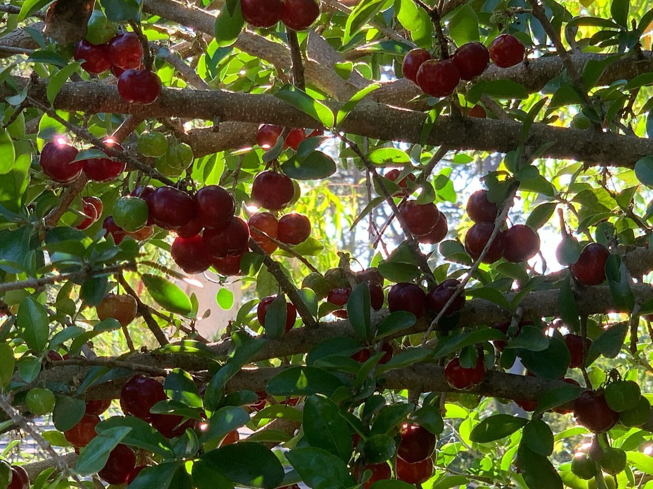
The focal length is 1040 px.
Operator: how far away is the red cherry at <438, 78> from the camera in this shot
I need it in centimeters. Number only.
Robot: 48.9
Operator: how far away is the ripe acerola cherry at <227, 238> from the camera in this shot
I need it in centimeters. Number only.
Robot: 49.0
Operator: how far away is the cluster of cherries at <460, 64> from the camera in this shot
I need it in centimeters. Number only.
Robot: 49.4
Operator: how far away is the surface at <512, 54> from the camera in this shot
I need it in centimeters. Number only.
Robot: 55.8
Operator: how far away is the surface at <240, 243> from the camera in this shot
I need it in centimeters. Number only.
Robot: 49.2
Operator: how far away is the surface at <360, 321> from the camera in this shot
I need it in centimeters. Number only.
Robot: 45.8
